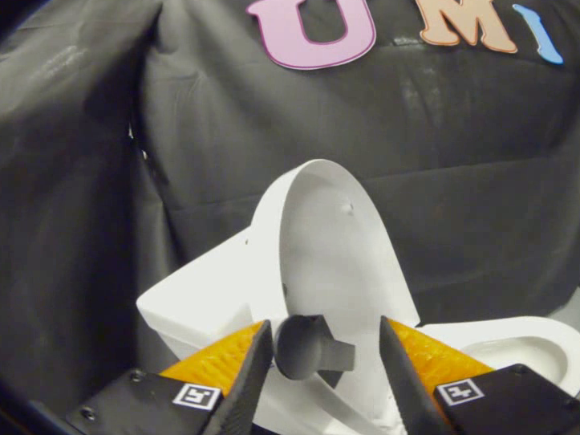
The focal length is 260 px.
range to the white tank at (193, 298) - 7.8 inches.
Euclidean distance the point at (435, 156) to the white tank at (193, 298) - 23.9 inches.
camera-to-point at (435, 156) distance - 21.7 inches.
